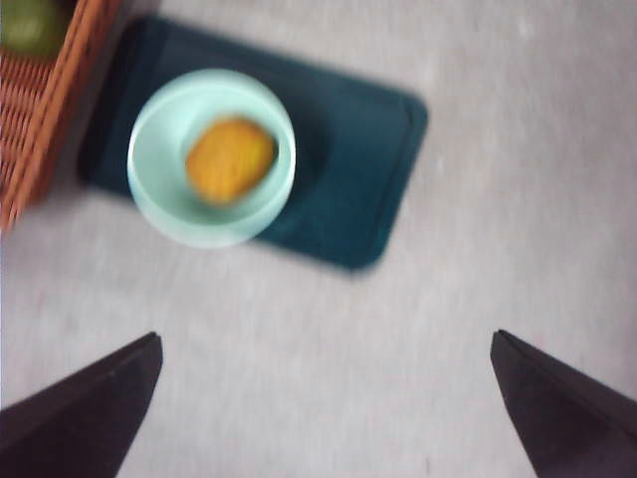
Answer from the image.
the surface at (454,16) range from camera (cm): 37.7
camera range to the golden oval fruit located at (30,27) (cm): 33.1
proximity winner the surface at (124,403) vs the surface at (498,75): surface at (124,403)
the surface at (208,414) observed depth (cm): 37.0
